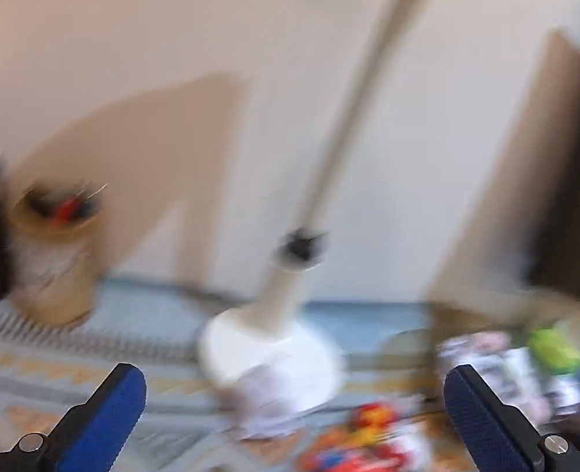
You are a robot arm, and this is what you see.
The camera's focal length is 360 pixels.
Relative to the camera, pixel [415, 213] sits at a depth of 46 centimeters.
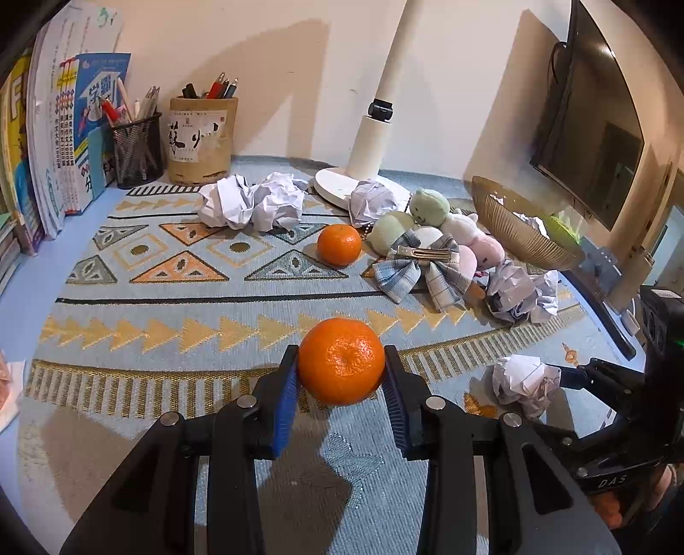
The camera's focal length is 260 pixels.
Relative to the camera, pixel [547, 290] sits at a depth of 22 centimeters.
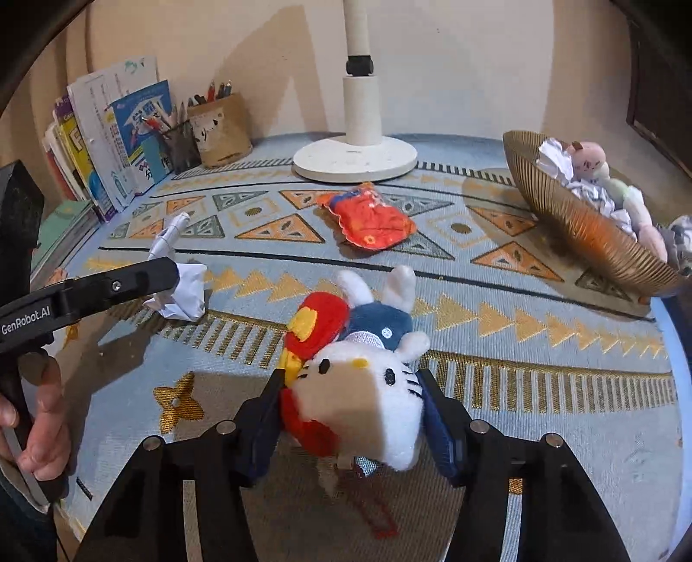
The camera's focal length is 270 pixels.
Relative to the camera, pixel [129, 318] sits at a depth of 17 centimeters.
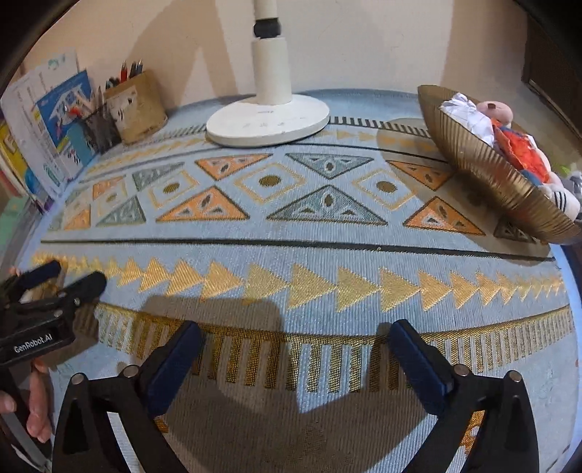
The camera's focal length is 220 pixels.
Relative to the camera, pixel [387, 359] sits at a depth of 10 centimeters.
